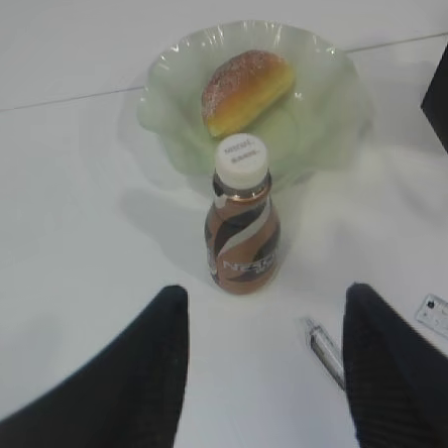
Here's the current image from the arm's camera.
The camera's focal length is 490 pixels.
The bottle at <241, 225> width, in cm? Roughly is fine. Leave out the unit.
5

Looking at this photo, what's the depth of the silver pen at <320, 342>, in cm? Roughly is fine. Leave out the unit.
39

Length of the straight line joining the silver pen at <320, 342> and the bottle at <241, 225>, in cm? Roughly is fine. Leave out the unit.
13

